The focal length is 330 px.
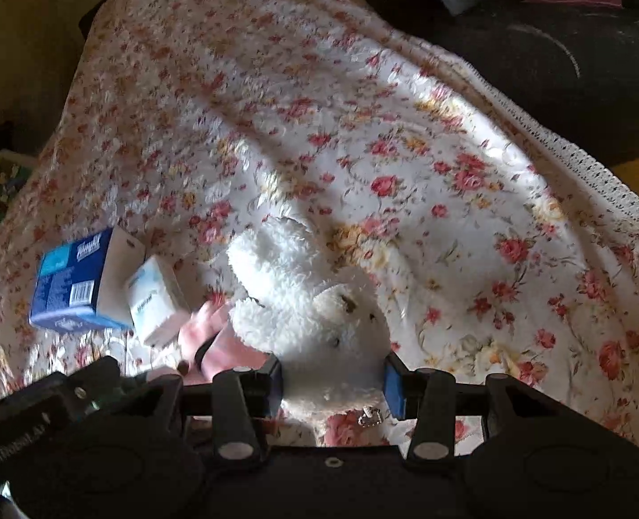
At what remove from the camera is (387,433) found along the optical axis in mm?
171

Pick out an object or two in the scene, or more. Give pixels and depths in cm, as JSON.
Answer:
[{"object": "white plush bear", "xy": [309, 302], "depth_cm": 12.6}, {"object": "bedspread", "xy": [416, 158], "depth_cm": 27.8}]

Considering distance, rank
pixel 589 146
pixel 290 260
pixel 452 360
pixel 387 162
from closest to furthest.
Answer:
pixel 290 260 → pixel 452 360 → pixel 387 162 → pixel 589 146

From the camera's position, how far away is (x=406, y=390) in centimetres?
9.3

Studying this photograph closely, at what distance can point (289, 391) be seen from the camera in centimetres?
11.6

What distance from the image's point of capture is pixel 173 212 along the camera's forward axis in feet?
1.153

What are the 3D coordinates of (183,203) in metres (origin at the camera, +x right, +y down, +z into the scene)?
(-0.154, -0.064, 0.353)

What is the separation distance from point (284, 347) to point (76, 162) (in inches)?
25.12

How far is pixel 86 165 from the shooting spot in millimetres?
500

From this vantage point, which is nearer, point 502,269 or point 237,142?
point 502,269

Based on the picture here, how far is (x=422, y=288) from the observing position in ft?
0.683

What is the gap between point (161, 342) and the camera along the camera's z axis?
0.854 feet

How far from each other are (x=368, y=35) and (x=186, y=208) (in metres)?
0.404

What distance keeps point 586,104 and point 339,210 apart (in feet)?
1.701

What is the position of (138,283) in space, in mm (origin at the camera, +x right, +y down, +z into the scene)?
(-166, 20, 274)

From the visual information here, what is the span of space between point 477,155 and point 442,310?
164 mm

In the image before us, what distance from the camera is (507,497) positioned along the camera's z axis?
3.8 centimetres

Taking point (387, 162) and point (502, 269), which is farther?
point (387, 162)
